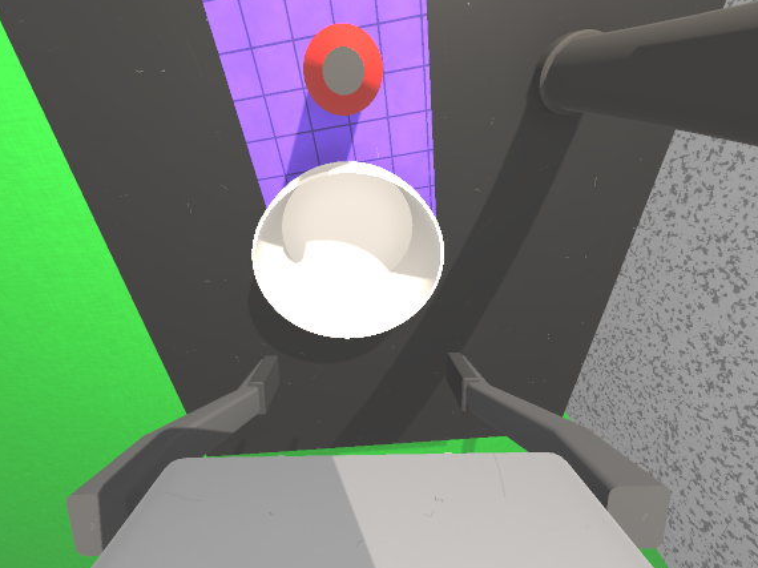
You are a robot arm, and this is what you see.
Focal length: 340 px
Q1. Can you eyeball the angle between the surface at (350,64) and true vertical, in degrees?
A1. 90 deg

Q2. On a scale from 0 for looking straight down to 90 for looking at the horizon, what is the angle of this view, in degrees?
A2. 33 deg

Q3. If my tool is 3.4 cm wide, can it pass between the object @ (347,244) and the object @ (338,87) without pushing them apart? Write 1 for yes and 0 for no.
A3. 1

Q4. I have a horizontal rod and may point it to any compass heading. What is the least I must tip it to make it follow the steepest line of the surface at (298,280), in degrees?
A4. 75 deg

